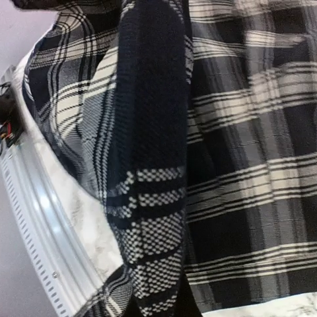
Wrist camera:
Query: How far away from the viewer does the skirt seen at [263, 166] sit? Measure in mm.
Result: 203 millimetres
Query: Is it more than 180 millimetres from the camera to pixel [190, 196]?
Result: yes
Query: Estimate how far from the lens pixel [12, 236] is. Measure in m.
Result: 0.372 metres
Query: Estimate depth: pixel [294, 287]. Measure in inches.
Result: 6.5 inches
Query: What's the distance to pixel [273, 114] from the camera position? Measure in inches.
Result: 7.8 inches
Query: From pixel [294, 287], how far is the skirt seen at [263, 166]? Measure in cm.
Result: 12.5 centimetres
